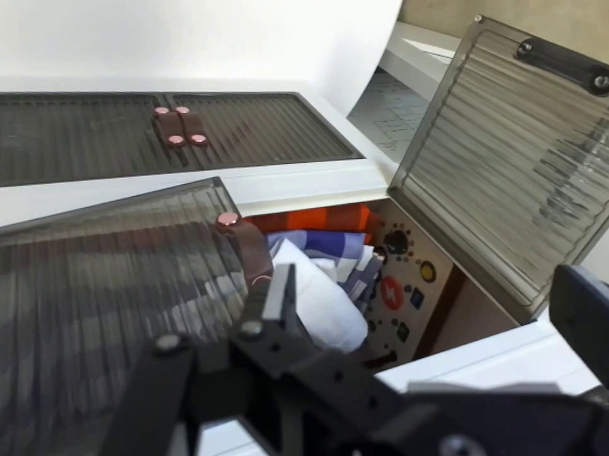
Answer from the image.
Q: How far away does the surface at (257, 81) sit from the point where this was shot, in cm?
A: The surface at (257, 81) sits about 74 cm away.
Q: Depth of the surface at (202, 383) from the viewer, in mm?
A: Estimated at 109 mm.
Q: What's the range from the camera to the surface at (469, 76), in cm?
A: Roughly 43 cm.
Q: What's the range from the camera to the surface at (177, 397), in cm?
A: It's roughly 9 cm from the lens.
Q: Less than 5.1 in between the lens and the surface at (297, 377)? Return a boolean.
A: True
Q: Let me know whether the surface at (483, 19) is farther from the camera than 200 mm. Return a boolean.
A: True
